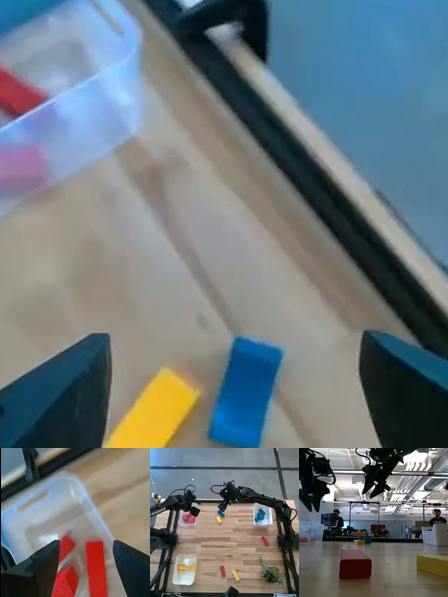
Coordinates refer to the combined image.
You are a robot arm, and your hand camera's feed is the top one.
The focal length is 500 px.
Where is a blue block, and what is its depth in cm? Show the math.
Position in the image: (244, 395)
Edge pixels: (231, 447), (258, 341)
Size in pixels = sqrt((258 - 231)**2 + (447 - 341)**2) = 109 px
True size ~ 6.2 cm
Depth = focal length * true size / size in pixels = 500 * 6.2 / 109 = 28.4 cm
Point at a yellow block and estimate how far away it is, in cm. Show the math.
Position in the image: (151, 424)
Edge pixels: (131, 408), (172, 437)
Size in pixels = sqrt((172 - 131)**2 + (437 - 408)**2) = 50 px
True size ~ 3.0 cm
Depth = focal length * true size / size in pixels = 500 * 3.0 / 50 = 30.0 cm
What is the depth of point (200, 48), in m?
0.397
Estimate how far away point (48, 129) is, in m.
0.322
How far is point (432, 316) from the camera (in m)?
0.312
